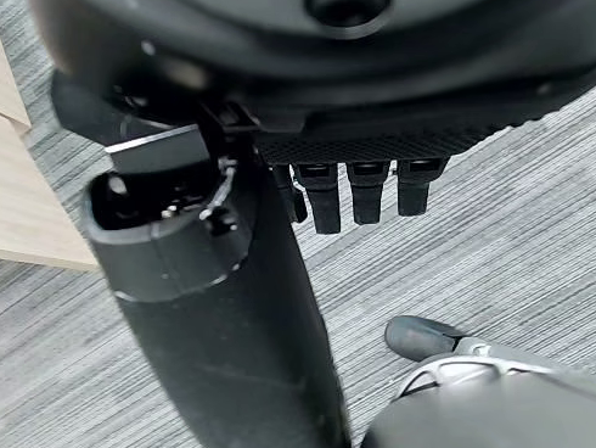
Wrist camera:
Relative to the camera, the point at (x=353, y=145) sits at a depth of 7.1 cm.
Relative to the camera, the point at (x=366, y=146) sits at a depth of 7.1 cm.
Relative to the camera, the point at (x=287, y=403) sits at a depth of 7.4 cm.
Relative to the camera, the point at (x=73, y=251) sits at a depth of 66.3 cm.
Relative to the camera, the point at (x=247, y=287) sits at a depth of 6.1 cm.
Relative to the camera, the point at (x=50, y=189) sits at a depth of 74.2 cm.
